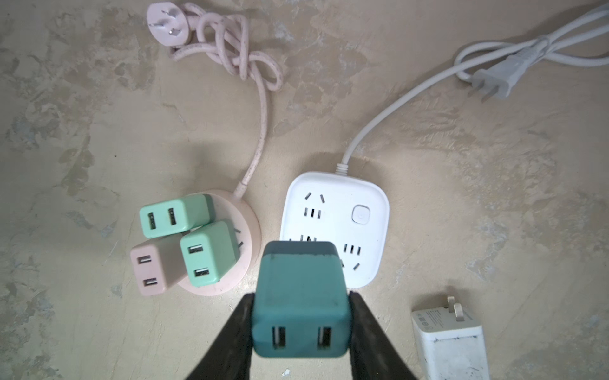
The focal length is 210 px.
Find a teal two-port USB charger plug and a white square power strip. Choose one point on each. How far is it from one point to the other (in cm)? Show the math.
Teal two-port USB charger plug: at (300, 279), depth ≈ 9.5 cm
White square power strip: at (333, 210), depth ≈ 19.9 cm
Difference in the image plane ≈ 3.5 cm
Depth difference = 19.9 - 9.5 = 10.4 cm
Straight-line distance = sqrt(difference in the image plane^2 + depth difference^2) = sqrt(3.5^2 + 10.4^2) = 11.0 cm
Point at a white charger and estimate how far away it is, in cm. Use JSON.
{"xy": [448, 341], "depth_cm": 19.7}
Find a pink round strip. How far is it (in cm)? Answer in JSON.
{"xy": [252, 227], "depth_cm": 22.0}
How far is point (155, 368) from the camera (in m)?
0.267
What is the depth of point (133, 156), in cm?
24.9
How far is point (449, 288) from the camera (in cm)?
22.3
